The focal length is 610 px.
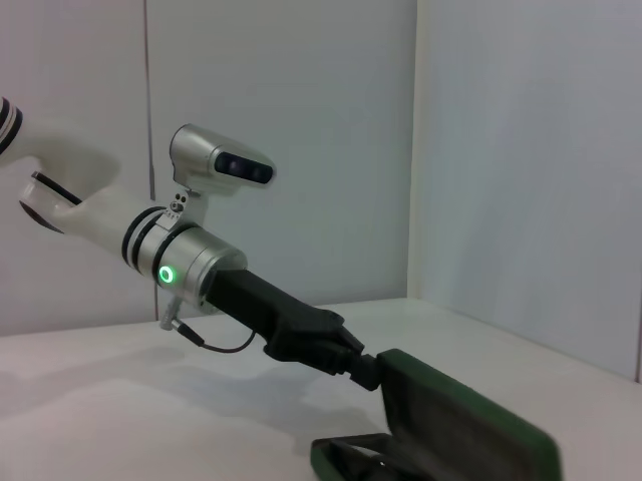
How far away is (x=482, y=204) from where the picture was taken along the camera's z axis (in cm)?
78.7

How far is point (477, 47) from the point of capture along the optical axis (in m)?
0.763

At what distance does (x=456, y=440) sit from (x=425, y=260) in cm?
58.1

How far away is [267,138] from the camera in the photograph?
809mm

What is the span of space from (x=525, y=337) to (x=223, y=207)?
41.6 cm

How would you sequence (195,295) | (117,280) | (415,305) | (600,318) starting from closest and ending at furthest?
(195,295), (600,318), (117,280), (415,305)

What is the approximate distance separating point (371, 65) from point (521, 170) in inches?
10.53

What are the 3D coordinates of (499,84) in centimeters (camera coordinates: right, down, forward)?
(20.6, -19.0, 73.6)

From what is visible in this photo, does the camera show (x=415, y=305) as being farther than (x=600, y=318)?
Yes

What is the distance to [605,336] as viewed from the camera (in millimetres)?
635

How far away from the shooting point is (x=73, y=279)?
29.13 inches

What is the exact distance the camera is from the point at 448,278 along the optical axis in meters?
0.870

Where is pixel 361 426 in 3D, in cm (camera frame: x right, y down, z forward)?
(2.8, 15.5, 51.1)

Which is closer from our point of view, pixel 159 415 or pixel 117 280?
pixel 159 415

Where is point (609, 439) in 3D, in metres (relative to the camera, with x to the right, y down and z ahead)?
(0.231, 0.162, 0.503)

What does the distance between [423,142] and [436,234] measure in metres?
0.137

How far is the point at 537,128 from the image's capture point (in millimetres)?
689

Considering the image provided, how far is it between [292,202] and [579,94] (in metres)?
0.387

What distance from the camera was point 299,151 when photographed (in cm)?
83.3

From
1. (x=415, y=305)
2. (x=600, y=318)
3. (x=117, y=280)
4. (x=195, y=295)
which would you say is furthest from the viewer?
(x=415, y=305)

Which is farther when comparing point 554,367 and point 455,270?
point 455,270

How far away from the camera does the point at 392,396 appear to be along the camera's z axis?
402 mm

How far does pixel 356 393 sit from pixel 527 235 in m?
0.293
